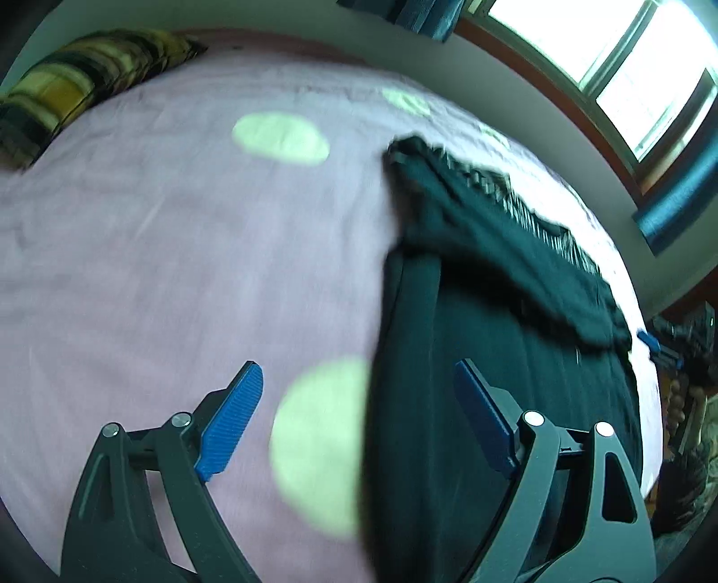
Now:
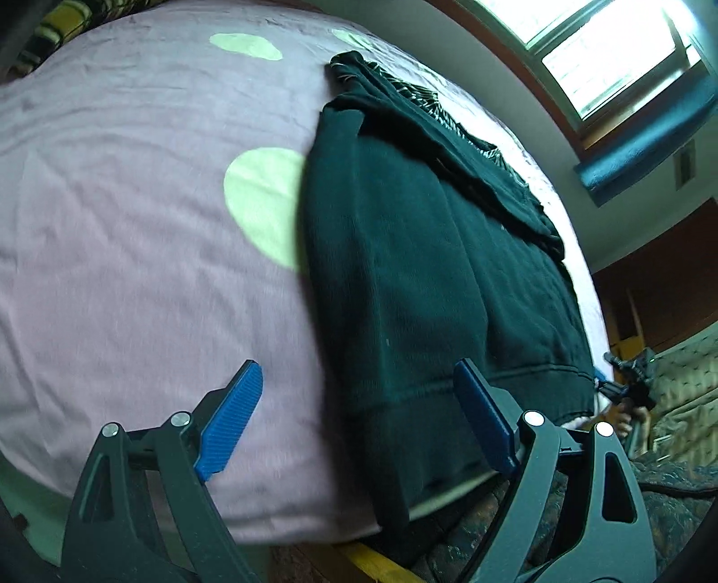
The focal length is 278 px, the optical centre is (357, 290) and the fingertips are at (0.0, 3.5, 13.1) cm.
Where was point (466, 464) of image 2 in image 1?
out of view
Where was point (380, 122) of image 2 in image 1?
[460, 270]
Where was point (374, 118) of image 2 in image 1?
[452, 266]
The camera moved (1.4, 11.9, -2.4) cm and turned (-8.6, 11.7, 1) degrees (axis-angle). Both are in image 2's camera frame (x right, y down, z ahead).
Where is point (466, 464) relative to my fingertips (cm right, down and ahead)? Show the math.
Match in image 1: out of view, so can't triangulate
Depth ≈ 14.9 cm
Right of the camera ≈ 7.3 cm
Down from the camera ≈ 11.7 cm
From the fingertips = (right, down, depth) - fingertips = (7.3, 11.7, 14.9) - (0.0, 3.5, 13.1) = (7.3, 8.2, 1.8) cm
Would the fingertips close on that exact spot? no
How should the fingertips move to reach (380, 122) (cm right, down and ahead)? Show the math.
Match in image 1: (460, 270)
Lens distortion: too large to triangulate
Depth ≈ 23.9 cm
Right of the camera ≈ 2.2 cm
Down from the camera ≈ -16.7 cm
From the fingertips = (right, down, depth) - fingertips = (2.2, -16.7, 23.9) - (0.0, 3.5, 13.1) = (2.2, -20.2, 10.8) cm
Would the fingertips close on that exact spot? no
